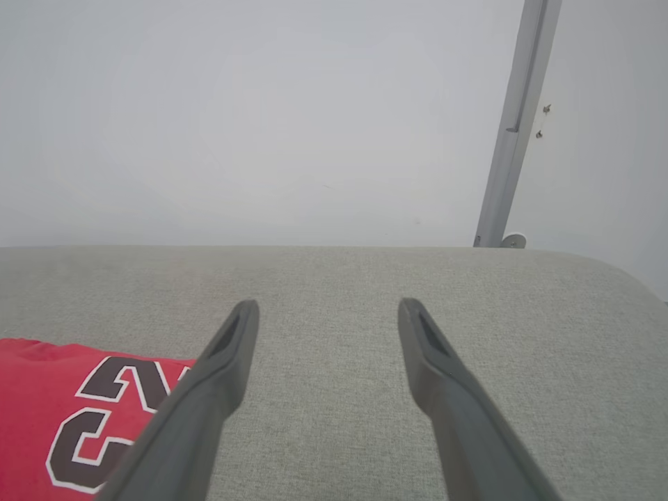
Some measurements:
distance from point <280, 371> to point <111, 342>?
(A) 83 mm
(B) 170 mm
B
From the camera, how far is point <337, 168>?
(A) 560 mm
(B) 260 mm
A
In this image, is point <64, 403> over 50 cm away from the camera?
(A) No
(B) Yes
A
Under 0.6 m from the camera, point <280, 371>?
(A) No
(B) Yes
B
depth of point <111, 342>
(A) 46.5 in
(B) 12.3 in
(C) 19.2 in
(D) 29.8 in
B
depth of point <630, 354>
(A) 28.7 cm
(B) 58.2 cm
A
